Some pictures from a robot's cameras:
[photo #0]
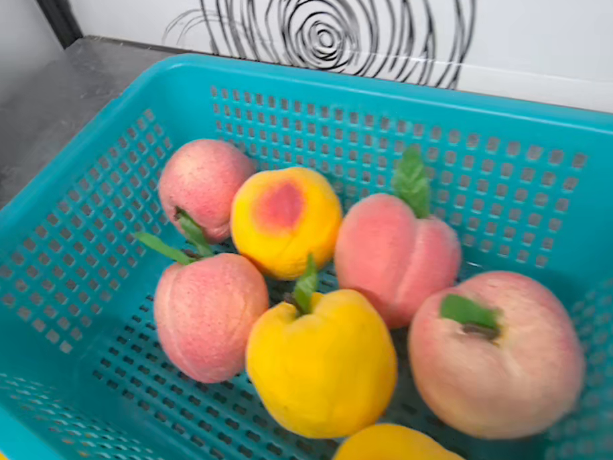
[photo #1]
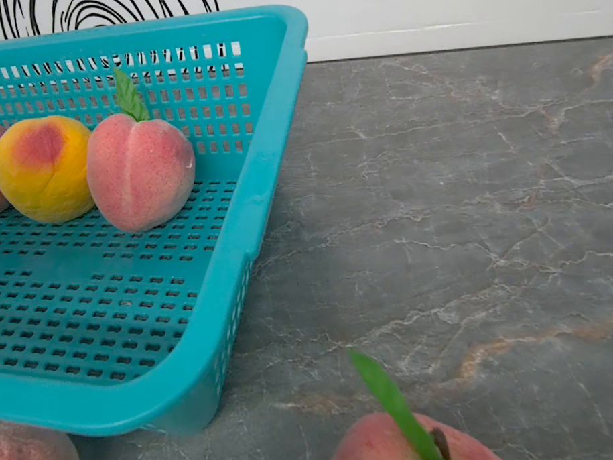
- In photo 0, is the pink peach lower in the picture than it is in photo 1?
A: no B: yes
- B
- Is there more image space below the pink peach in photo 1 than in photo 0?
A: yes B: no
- A
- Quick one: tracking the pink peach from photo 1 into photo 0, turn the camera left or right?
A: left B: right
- B
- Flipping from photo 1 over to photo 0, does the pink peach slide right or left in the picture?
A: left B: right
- B
